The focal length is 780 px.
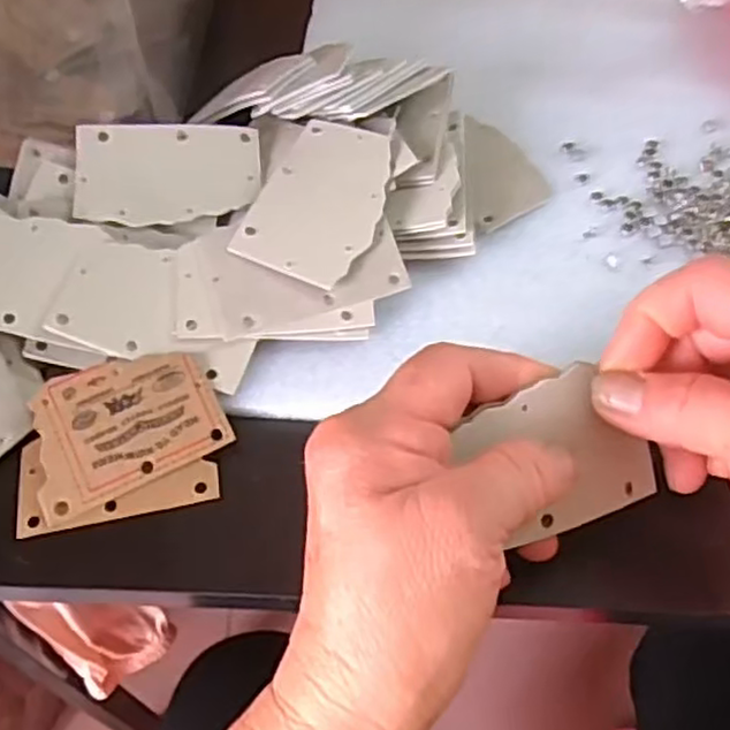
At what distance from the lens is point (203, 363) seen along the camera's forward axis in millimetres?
332

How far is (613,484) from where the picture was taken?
0.918ft

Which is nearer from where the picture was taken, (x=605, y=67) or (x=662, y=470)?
(x=662, y=470)

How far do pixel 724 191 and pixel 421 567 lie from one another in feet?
0.886

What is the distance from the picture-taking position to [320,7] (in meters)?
0.507

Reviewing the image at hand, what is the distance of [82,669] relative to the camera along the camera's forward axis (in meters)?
0.652

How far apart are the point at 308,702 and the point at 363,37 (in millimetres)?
393

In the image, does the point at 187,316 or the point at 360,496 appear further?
the point at 187,316

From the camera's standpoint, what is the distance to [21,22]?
0.411 meters

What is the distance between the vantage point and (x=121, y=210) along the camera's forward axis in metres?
0.356

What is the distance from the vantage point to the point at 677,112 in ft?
1.390

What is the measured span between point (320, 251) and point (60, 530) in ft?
0.515

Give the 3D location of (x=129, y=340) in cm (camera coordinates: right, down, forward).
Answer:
(-10.0, -1.0, 33.1)

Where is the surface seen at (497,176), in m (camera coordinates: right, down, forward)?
(0.068, -0.096, 0.397)

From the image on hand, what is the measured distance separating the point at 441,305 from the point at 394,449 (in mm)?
140

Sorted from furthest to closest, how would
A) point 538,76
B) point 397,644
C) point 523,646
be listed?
1. point 523,646
2. point 538,76
3. point 397,644

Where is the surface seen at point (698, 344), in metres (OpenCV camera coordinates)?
(0.114, -0.007, 0.267)

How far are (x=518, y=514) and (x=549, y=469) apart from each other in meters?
0.021

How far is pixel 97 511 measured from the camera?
0.310 m

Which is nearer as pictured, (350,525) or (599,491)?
(350,525)

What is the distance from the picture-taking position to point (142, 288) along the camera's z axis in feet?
1.112

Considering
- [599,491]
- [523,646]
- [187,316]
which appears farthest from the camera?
[523,646]

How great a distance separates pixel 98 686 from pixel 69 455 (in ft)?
1.424
